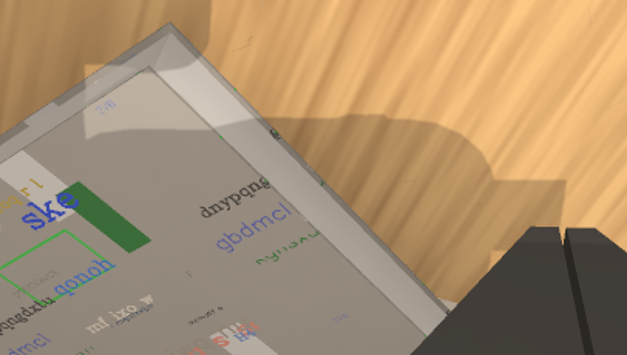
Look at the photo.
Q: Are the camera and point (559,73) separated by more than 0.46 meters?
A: no
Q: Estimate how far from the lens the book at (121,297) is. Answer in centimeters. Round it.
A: 23 centimeters
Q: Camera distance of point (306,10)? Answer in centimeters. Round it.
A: 19 centimeters
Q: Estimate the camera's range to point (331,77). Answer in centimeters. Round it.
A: 20 centimeters
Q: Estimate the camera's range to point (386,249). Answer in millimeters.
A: 237 millimeters
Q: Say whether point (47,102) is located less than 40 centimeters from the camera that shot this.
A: yes
